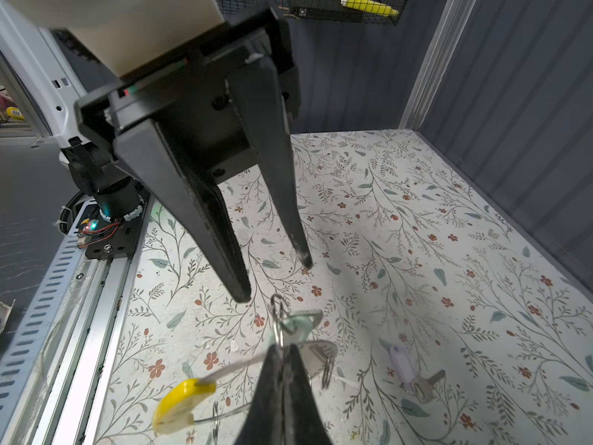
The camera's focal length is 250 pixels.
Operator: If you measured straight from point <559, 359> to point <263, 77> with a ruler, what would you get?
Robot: approx 50.1 centimeters
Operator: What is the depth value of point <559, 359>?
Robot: 35.8 centimeters, roughly.
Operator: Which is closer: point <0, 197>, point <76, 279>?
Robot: Going with point <76, 279>.
